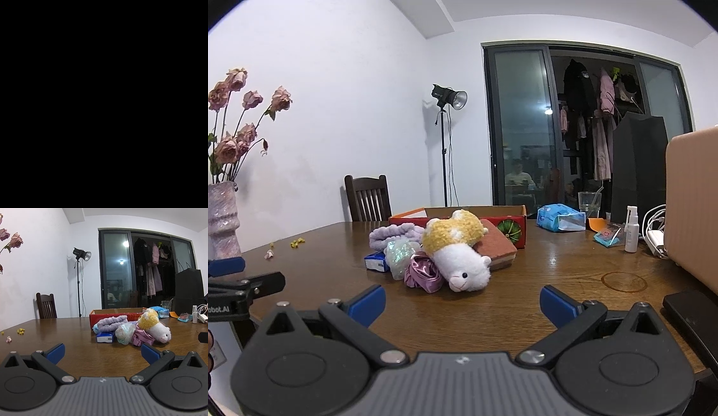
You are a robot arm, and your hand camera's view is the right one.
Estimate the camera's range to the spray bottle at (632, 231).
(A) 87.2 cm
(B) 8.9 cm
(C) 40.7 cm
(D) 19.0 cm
(C) 40.7 cm
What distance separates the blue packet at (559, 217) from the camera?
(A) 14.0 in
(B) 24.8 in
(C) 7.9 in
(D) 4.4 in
(B) 24.8 in
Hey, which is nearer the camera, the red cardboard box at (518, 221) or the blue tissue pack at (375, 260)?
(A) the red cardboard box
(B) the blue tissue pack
(B) the blue tissue pack
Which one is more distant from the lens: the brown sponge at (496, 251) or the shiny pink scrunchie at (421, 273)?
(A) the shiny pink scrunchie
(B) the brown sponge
(B) the brown sponge
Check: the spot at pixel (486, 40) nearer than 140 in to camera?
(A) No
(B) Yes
(B) Yes
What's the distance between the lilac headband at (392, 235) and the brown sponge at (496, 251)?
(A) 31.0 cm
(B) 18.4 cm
(B) 18.4 cm
